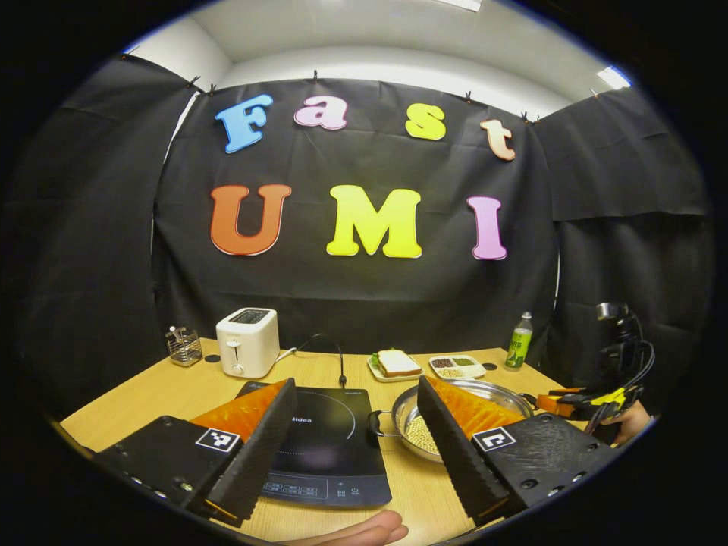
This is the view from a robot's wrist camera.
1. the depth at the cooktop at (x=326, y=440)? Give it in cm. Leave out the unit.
29.1
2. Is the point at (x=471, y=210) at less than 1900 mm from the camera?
Yep
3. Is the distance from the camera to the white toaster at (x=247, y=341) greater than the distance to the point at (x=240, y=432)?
Yep
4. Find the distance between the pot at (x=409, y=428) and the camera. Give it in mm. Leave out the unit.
338
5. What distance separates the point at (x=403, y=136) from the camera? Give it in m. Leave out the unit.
0.879
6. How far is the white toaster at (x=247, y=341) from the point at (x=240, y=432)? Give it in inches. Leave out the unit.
19.1
